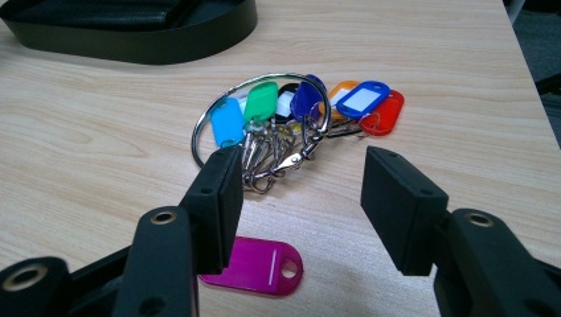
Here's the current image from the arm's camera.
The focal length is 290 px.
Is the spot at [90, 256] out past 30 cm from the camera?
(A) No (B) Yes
A
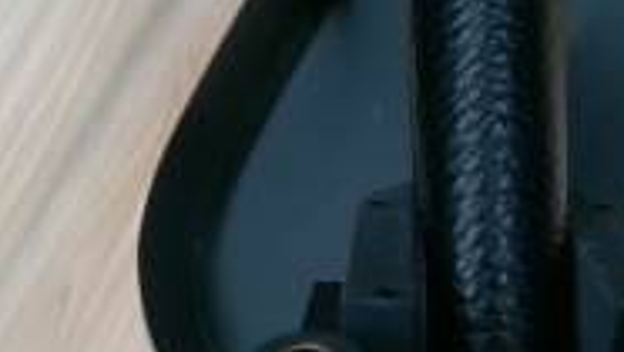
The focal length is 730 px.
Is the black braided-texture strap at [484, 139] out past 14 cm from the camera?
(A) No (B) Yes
A
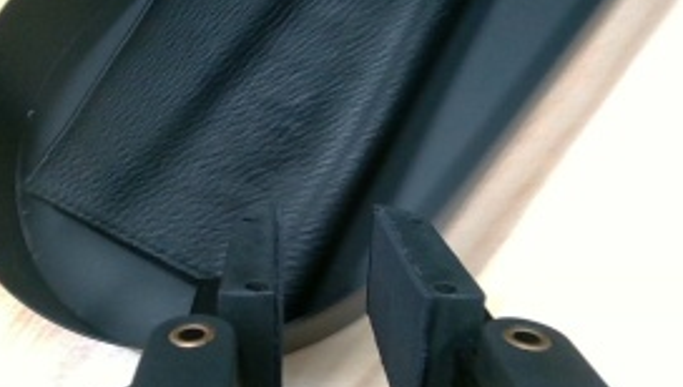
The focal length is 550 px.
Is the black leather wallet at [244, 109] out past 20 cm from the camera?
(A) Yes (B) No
B
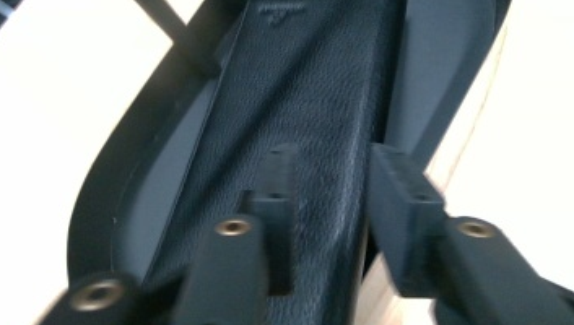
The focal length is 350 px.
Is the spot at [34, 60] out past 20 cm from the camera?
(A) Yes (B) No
A
